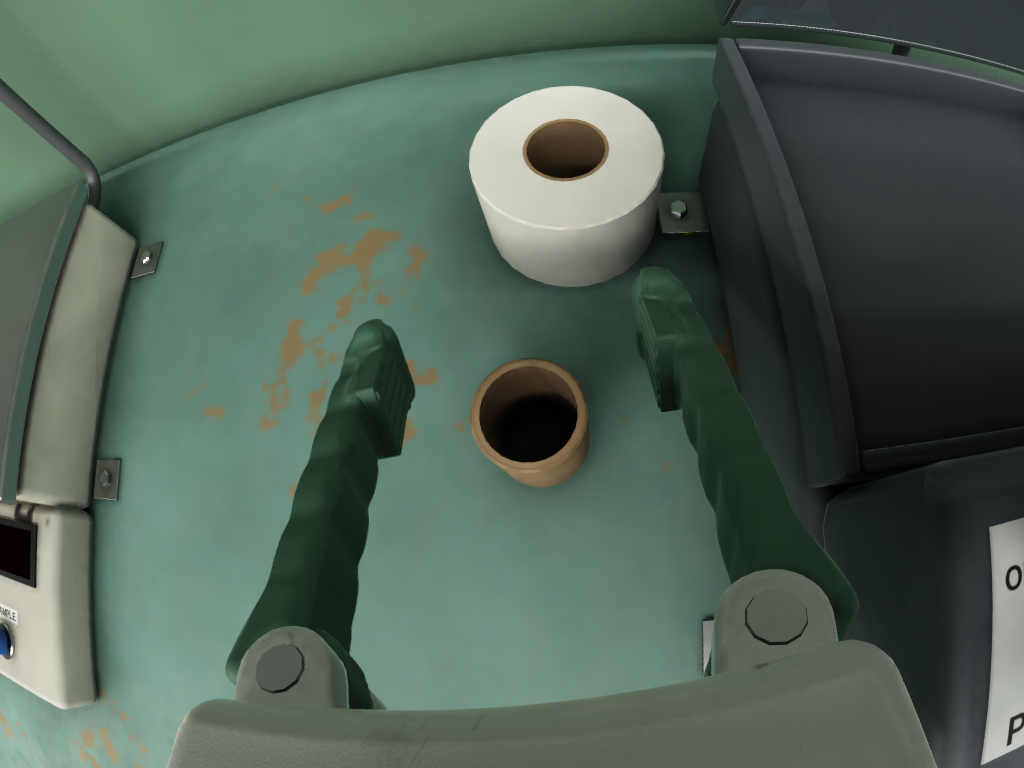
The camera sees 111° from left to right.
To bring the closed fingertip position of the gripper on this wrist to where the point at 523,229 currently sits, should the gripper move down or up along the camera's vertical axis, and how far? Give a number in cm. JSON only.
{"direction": "up", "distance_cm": 5.8}

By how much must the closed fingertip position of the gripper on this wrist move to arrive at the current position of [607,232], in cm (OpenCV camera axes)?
(4.3, -5.6, 6.5)

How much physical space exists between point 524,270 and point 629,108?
0.107 meters

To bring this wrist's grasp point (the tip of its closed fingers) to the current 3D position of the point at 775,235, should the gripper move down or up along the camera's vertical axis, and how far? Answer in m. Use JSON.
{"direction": "up", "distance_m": 0.042}

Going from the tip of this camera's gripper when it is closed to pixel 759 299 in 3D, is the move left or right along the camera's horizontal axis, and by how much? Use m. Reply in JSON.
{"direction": "right", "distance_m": 0.104}

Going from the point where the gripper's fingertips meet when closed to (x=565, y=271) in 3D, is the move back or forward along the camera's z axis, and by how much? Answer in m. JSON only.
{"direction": "forward", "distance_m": 0.097}

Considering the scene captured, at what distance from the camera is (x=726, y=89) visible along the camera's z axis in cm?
20.4

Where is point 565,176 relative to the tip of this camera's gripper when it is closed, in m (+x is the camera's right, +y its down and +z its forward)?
(0.030, -0.109, 0.123)

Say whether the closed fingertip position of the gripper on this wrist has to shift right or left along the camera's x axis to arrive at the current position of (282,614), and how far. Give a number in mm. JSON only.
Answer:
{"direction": "left", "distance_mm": 44}

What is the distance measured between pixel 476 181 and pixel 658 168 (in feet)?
0.295

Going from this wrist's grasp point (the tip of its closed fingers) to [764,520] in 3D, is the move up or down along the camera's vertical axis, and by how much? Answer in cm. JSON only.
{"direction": "down", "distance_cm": 3.8}

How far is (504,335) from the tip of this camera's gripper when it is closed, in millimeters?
113

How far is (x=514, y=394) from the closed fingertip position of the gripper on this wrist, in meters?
0.075

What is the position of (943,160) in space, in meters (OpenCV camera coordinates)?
(0.215, -0.112, 0.186)

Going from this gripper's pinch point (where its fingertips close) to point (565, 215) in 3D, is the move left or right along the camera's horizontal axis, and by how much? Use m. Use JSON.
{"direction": "right", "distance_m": 0.023}

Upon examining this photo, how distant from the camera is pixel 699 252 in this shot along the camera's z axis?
0.937 feet

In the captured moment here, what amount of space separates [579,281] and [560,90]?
0.357 ft

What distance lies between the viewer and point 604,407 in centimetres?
26.9

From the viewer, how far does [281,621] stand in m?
0.083

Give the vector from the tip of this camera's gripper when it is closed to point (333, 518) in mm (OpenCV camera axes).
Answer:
(-41, 45, -67)
